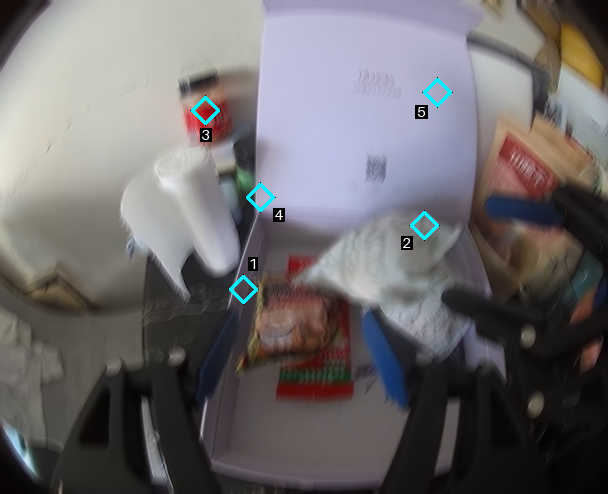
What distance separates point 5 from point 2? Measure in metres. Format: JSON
{"result_m": 0.150}

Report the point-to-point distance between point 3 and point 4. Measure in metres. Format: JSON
{"result_m": 0.175}

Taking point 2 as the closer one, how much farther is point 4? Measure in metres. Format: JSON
{"result_m": 0.081}

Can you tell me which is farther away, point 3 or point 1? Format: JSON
{"result": "point 3"}

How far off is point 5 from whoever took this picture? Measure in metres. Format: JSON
{"result_m": 0.166}

